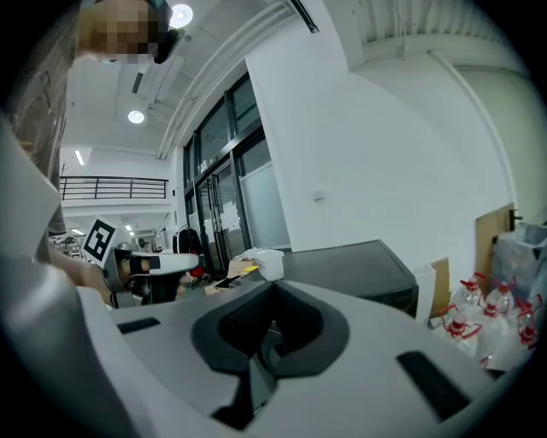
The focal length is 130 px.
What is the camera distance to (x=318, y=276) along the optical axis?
1.226 feet

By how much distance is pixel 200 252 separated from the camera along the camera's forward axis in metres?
2.906

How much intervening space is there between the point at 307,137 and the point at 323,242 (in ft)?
3.250

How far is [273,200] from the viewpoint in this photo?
5.825 ft

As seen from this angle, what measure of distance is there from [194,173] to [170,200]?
1.740 m

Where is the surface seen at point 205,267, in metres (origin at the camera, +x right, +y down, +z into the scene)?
(-1.680, 1.261, 2.898)

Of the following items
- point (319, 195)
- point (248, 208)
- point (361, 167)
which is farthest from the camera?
point (248, 208)

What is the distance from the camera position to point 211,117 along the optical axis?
296.3 centimetres

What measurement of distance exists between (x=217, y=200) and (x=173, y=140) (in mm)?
3544

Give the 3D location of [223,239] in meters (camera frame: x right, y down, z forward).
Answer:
(-1.036, 0.484, 2.596)

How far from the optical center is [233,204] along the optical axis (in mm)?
2269

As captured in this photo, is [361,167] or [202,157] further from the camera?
[202,157]

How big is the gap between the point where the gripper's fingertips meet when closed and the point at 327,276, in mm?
329

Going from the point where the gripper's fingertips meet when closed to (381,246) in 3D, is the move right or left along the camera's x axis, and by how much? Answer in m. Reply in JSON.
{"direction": "right", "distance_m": 0.485}

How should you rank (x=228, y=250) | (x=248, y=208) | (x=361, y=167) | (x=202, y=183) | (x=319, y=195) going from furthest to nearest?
1. (x=202, y=183)
2. (x=228, y=250)
3. (x=248, y=208)
4. (x=319, y=195)
5. (x=361, y=167)

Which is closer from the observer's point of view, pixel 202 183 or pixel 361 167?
pixel 361 167

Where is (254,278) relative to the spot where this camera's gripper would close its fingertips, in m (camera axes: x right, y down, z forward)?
(-0.062, 0.179, 0.351)

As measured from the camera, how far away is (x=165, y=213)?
412.7cm

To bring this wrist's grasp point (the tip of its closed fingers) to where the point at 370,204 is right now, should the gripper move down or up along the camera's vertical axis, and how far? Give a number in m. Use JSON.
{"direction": "up", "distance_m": 0.146}

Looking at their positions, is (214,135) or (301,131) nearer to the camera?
(301,131)

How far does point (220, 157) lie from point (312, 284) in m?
2.670

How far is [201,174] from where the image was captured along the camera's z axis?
9.270 feet

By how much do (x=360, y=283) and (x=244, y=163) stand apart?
2.348 m

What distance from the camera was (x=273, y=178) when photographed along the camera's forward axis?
1.756m

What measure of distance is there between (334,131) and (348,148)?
0.203 metres

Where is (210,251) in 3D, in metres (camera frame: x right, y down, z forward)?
(-1.538, 0.846, 2.966)

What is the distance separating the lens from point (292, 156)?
119.6 centimetres
